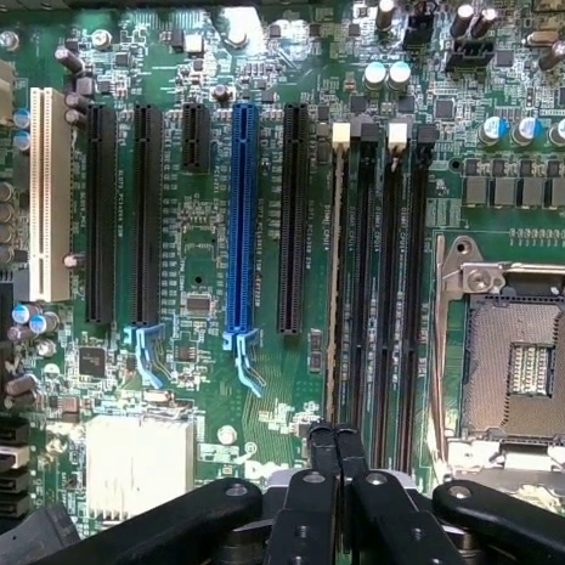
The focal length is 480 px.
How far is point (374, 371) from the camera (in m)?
0.19
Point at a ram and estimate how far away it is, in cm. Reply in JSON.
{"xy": [335, 292], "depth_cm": 19.3}
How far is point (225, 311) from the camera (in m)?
0.20
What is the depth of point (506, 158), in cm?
18.5
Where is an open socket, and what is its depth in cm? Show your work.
Pixel: (535, 365)
Edge pixels: (529, 469), (537, 264)
Apparent size = sqrt((537 - 529)**2 + (469 - 264)**2) = 205 px
Physical size ~ 8.1 cm
Depth = focal length * physical size / apparent size = 480 * 8.1 / 205 = 19.0 cm
